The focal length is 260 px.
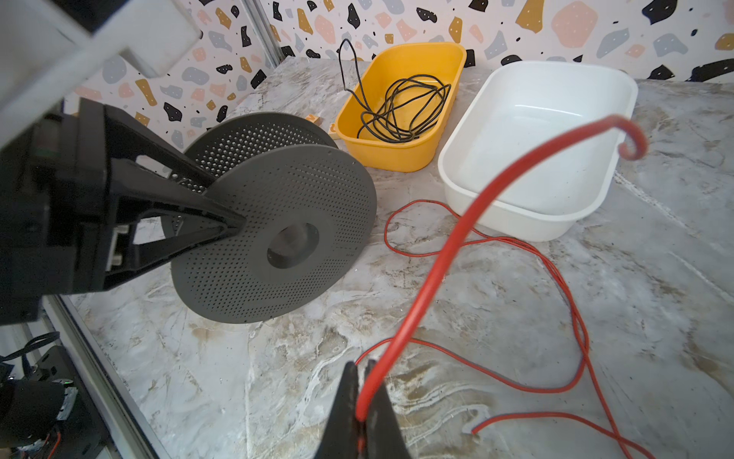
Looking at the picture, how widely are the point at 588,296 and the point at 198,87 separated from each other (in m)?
0.826

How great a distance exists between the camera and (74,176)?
0.352 ft

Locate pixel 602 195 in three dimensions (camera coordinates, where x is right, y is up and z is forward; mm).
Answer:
(224, 27, 239)

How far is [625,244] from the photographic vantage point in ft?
0.898

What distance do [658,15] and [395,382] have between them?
0.561 metres

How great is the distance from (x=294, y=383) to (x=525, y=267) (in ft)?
0.928

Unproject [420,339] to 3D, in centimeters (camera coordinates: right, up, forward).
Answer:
(6.4, -11.3, 27.7)

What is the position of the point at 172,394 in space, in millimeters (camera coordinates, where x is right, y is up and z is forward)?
(-229, -192, 314)

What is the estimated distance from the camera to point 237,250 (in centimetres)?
21.5

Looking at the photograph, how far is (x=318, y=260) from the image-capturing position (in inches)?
11.09

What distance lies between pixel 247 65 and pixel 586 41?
0.748 m

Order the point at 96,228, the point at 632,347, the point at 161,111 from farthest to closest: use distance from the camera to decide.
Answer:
the point at 161,111 → the point at 632,347 → the point at 96,228

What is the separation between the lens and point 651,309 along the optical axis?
241 mm

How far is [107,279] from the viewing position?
13.6 cm

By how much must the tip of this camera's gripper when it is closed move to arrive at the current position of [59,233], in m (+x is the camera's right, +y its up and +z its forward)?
(-0.128, 0.048, 0.016)

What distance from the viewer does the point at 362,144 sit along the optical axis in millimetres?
367

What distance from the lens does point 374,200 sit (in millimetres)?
285

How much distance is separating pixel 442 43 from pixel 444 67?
0.036m

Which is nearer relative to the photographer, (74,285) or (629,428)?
(74,285)

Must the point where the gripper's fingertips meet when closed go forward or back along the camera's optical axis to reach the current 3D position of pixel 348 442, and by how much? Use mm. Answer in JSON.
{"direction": "back", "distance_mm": 33}

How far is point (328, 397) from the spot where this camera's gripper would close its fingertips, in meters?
0.214

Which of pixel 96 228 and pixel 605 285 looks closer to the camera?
pixel 96 228

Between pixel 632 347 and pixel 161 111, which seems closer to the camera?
pixel 632 347

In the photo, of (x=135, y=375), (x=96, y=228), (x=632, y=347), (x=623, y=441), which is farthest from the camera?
(x=135, y=375)

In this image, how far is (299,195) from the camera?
0.219m

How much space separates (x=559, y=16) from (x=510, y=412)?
51.9 centimetres

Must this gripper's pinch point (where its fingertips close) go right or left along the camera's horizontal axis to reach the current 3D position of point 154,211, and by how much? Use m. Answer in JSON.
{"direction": "left", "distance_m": 0.106}
